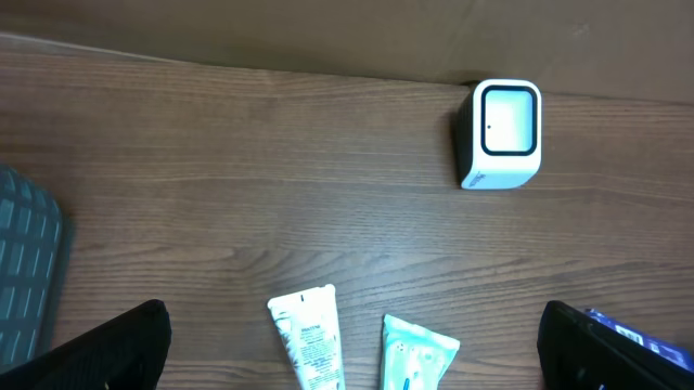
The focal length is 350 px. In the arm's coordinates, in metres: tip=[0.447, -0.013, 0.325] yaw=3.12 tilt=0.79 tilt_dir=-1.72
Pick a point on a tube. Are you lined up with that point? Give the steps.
Tube: pixel (305, 309)
Spot straight below the gripper: (310, 316)
Error right in the picture ≈ -0.006 m
Error up in the picture ≈ 0.007 m
Picture right, in the arm's axes = (cos(yaw), sin(yaw)) = (cos(3.12), sin(3.12)) = (-1.000, 0.022)
Picture up, in the arm's axes = (-sin(yaw), cos(yaw)) = (-0.022, -1.000)
Move = error right × picture right + error up × picture up = -0.006 × (-1.000, 0.022) + 0.007 × (-0.022, -1.000) = (0.006, -0.007) m
Target = tip + move = (0.447, -0.013) + (0.006, -0.007) = (0.453, -0.020) m
Length of the move = √(0.006² + (-0.007)²) = 0.009 m
Lined up (within 0.02 m)? 0.009 < 0.02, so yes
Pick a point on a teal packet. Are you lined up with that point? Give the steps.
Teal packet: pixel (420, 351)
Spot straight below the gripper: (310, 316)
Error right in the picture ≈ 0.122 m
Error up in the picture ≈ -0.036 m
Picture right, in the arm's axes = (cos(yaw), sin(yaw)) = (cos(3.12), sin(3.12)) = (-1.000, 0.022)
Picture up, in the arm's axes = (-sin(yaw), cos(yaw)) = (-0.022, -1.000)
Move = error right × picture right + error up × picture up = 0.122 × (-1.000, 0.022) + (-0.036) × (-0.022, -1.000) = (-0.121, 0.039) m
Target = tip + move = (0.447, -0.013) + (-0.121, 0.039) = (0.326, 0.026) m
Length of the move = √((-0.121)² + 0.039²) = 0.127 m
Lined up (within 0.02 m)? 0.127 ≥ 0.02, so no
